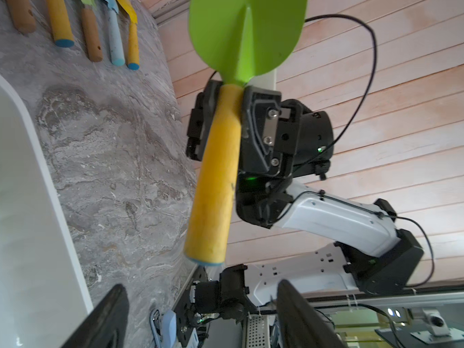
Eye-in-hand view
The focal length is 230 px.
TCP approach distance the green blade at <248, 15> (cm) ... 10
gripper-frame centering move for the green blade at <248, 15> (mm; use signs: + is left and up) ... (-29, 101)
